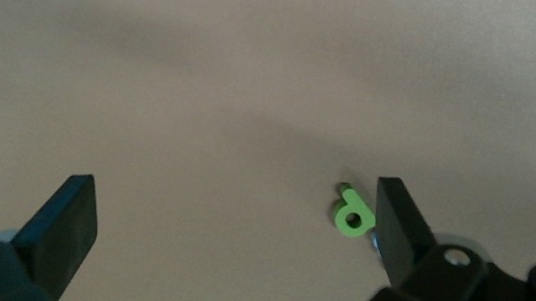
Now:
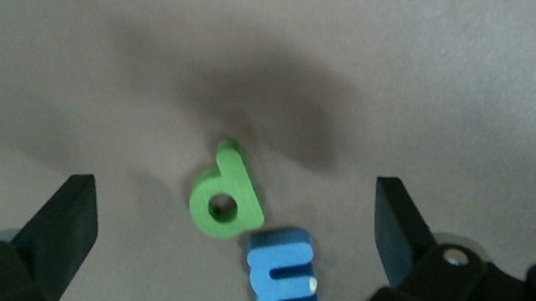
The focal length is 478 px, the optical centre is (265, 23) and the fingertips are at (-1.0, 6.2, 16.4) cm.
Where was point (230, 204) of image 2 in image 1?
[356, 218]
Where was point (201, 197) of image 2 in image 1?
[340, 217]
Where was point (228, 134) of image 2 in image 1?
[343, 181]
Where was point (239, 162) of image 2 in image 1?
[355, 194]
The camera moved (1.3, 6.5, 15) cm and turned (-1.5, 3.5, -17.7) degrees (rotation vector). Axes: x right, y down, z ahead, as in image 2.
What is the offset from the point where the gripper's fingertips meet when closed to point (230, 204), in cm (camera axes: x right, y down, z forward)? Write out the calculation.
In image 1: (356, 218)
Lens distortion: small
Corrected for the turn = (356, 218) rotated by (1.5, -3.5, 17.7) degrees = (265, 216)
Parallax in x = 265 − 230 = 35 px
Pixels from centre = 265 − 265 = 0 px
Depth = (focal length × move right − pixels from centre × move ahead) ÷ parallax = (478 × 1.3 − 0 × 15) ÷ 35 = (621.4 − 0) ÷ 35 = 621.4 ÷ 35 = 17.8 cm
Right of the camera = (x − centre x) × depth ÷ focal length = (230 − 265) × 17.8 ÷ 478 = -1.3 cm
Down from the camera = (y − centre y) × depth ÷ focal length = (204 − 23) × 17.8 ÷ 478 = 6.7 cm
Offset = (right, down, depth) − fingertips = (-1.3, 6.7, 17.8) − (-1.0, 6.2, 16.4) = (-0.3, 0.5, 1.4) cm
Between the fingers? maybe
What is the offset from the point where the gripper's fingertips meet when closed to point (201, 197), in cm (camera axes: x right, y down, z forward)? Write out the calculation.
In image 1: (340, 217)
Lens distortion: small
Corrected for the turn = (340, 217) rotated by (1.5, -3.5, 17.7) degrees = (251, 211)
Parallax in x = 251 − 201 = 50 px
Pixels from centre = 251 − 265 = -14 px
Depth = (focal length × move right − pixels from centre × move ahead) ÷ parallax = (478 × 1.3 − (-14) × 15) ÷ 50 = (621.4 − (-210)) ÷ 50 = 831.4 ÷ 50 = 16.6 cm
Right of the camera = (x − centre x) × depth ÷ focal length = (201 − 265) × 16.6 ÷ 478 = -2.2 cm
Down from the camera = (y − centre y) × depth ÷ focal length = (197 − 23) × 16.6 ÷ 478 = 6.0 cm
Offset = (right, down, depth) − fingertips = (-2.2, 6.0, 16.6) − (-1.0, 6.2, 16.4) = (-1.2, -0.2, 0.2) cm
Between the fingers? yes
